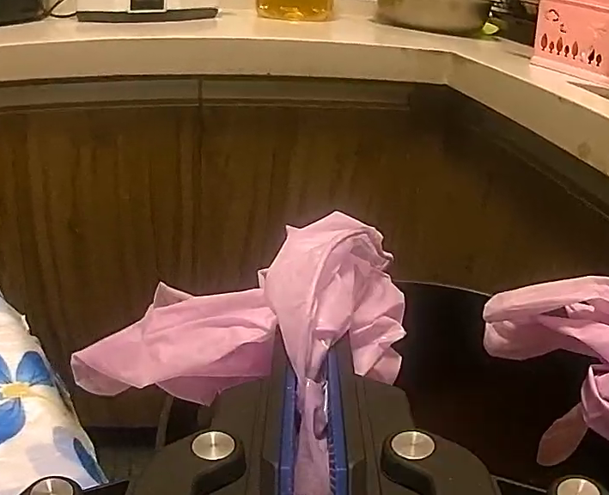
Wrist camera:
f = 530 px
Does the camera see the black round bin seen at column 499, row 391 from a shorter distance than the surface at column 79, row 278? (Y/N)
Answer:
Y.
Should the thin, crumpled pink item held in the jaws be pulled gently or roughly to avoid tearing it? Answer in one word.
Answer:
Gently
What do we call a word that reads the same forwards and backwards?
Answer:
A palindrome
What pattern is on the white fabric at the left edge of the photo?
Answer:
The white fabric has a pattern of blue flowers.
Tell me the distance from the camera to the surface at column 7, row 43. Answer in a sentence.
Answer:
Its depth is about 22.6 inches.
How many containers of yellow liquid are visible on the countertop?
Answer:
There is one container of yellow liquid on the countertop.
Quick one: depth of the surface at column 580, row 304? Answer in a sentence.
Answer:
I'd say 5.9 inches.
